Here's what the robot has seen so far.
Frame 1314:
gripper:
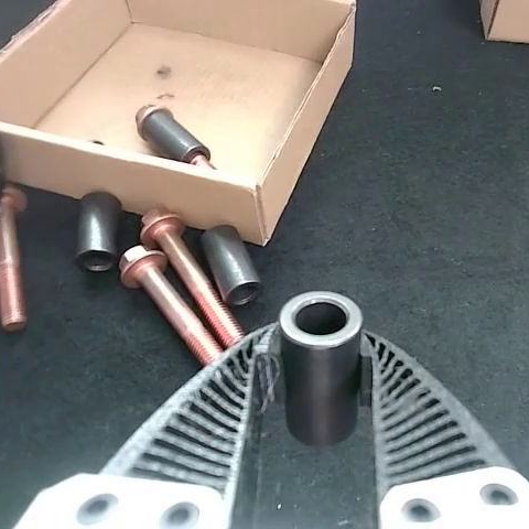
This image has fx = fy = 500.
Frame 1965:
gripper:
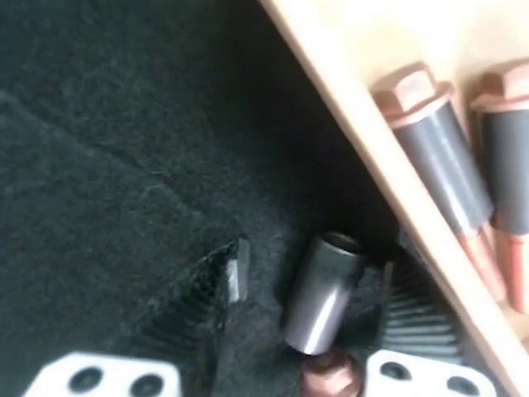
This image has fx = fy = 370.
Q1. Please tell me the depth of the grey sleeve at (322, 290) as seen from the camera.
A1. 11.0 cm

